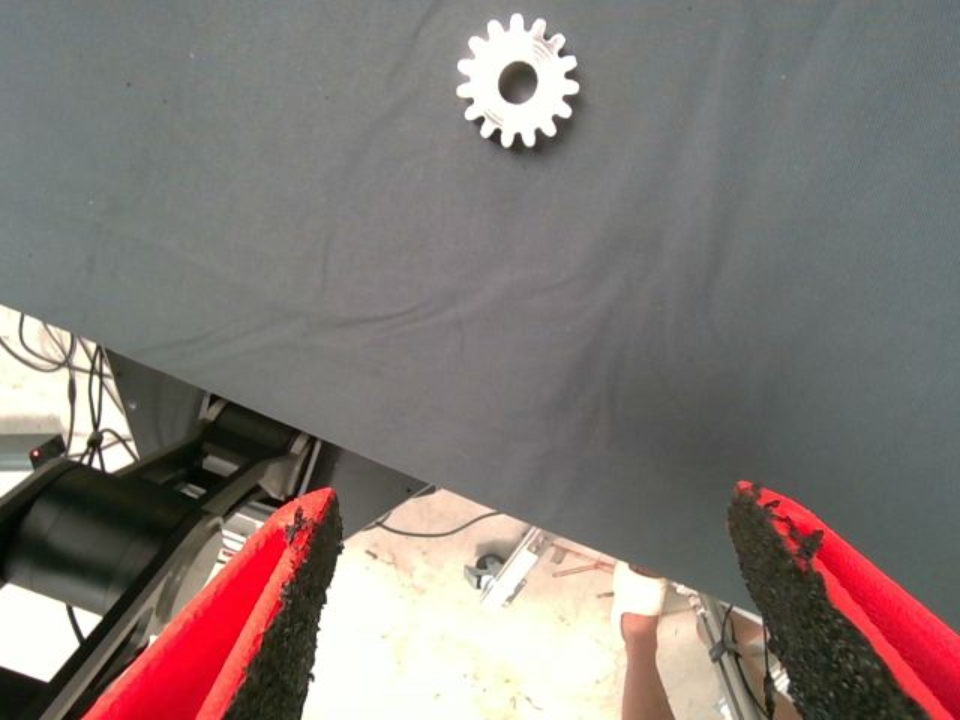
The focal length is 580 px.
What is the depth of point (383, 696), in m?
1.585
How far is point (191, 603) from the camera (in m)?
0.068
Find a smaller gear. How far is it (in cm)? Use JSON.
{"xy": [515, 45], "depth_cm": 24.9}
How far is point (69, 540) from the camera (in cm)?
51.8
